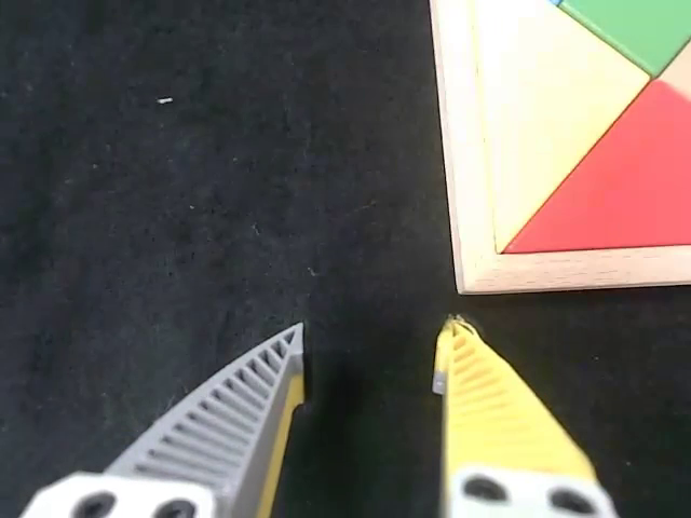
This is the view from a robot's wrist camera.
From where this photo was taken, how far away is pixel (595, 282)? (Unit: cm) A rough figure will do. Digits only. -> 14
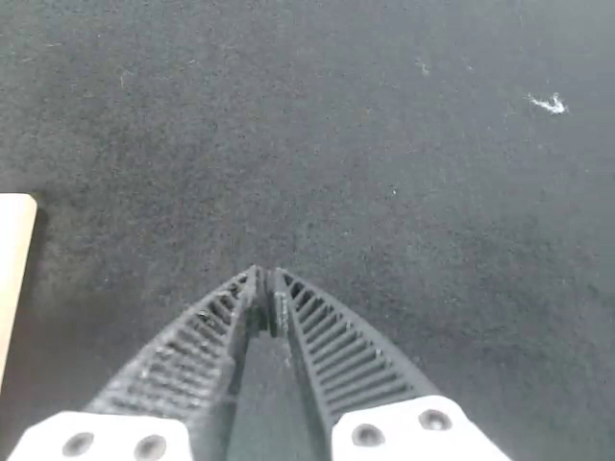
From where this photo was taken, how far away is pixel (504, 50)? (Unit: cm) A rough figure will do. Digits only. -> 26
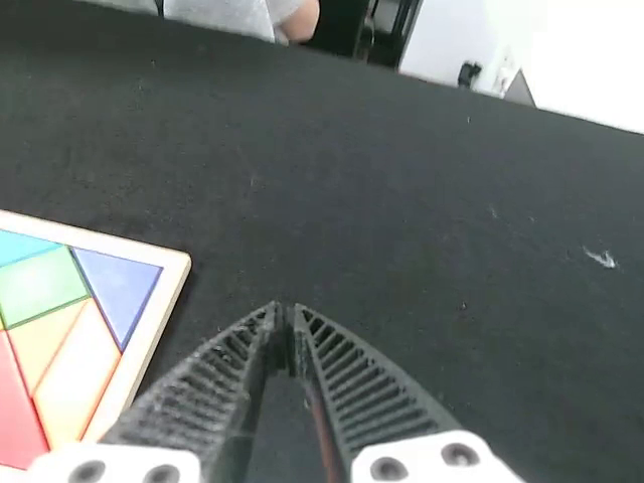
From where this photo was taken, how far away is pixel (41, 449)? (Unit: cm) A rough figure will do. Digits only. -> 17
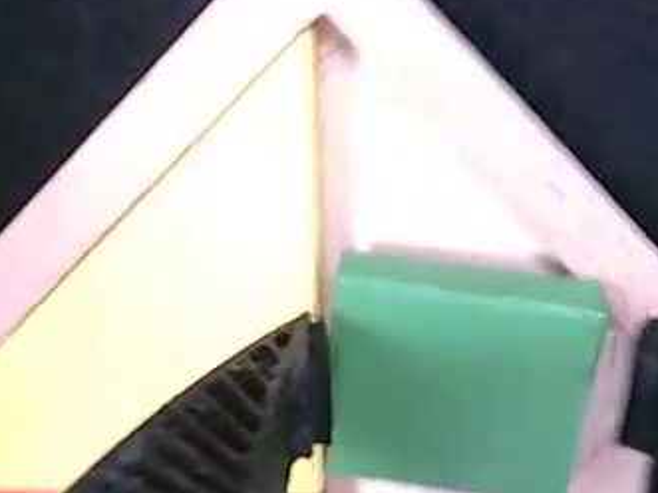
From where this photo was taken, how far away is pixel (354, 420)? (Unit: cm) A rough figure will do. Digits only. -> 13
